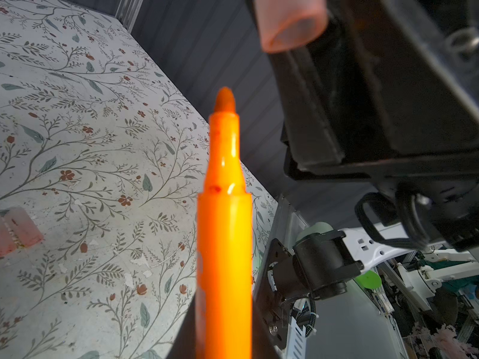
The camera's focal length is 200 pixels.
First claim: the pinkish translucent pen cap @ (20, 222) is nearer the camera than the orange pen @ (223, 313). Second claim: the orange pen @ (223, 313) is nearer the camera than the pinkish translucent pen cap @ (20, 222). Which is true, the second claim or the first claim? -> The second claim.
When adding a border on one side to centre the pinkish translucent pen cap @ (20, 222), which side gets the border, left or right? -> Left.
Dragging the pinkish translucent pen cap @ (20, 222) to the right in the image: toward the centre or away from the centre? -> Toward the centre.
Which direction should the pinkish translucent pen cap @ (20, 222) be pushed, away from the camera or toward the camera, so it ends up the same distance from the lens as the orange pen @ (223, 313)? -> Toward the camera.
